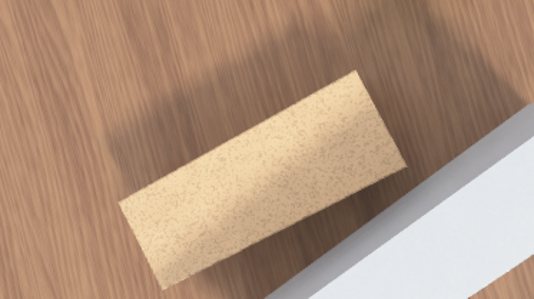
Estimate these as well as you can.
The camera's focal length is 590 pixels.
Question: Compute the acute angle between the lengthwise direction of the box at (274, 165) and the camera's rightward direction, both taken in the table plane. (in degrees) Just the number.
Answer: 28

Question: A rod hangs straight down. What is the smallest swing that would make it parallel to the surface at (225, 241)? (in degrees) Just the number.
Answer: 90

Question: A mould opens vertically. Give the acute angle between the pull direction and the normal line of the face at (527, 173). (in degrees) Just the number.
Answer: 0

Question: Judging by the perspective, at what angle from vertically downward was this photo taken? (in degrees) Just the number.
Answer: 12

